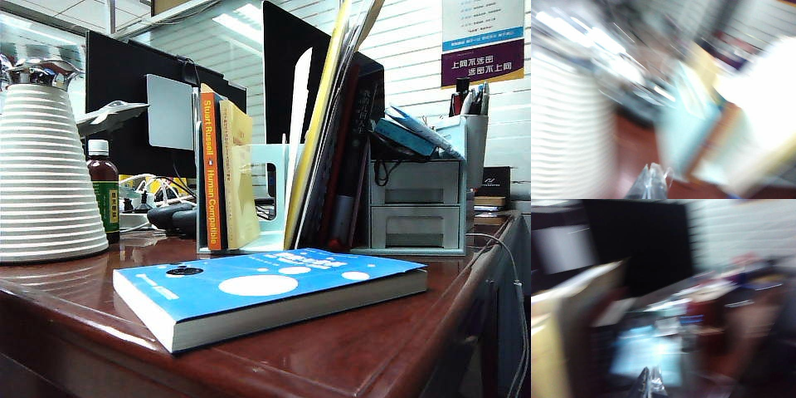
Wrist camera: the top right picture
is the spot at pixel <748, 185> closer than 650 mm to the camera yes
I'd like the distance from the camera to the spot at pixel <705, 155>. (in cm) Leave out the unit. 36.6
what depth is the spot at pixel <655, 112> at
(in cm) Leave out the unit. 52.9
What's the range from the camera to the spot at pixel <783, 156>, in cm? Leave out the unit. 34.3
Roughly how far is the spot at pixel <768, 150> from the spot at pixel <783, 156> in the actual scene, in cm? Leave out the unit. 2.5
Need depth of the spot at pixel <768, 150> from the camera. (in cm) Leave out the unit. 35.7
